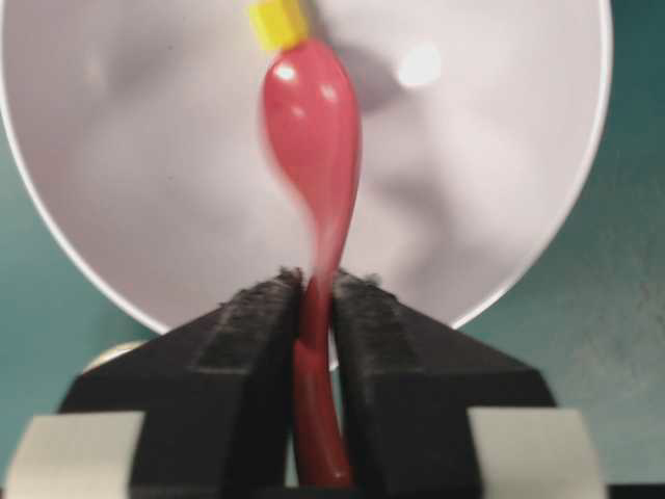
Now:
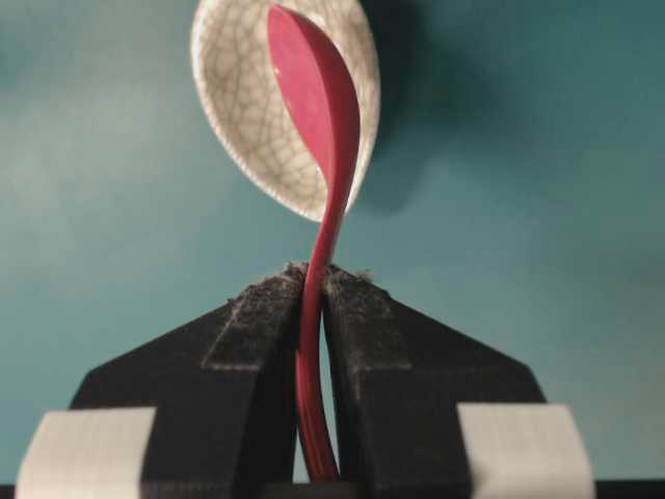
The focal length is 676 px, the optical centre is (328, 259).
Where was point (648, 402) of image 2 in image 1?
out of view
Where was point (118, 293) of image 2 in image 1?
out of view
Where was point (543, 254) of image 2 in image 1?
out of view
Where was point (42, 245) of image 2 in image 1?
out of view
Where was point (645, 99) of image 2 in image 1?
hidden
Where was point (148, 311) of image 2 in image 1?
out of view
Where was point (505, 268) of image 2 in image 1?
out of view
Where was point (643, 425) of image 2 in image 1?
out of view
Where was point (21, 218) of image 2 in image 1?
out of view
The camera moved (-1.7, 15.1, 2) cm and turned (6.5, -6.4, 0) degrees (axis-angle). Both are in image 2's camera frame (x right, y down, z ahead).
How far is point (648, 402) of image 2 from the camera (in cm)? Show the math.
Match in image 1: out of view, so can't triangulate
Estimated depth ≈ 25.2 cm
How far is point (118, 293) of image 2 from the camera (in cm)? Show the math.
Match in image 1: out of view, so can't triangulate
Estimated depth ≈ 29.6 cm
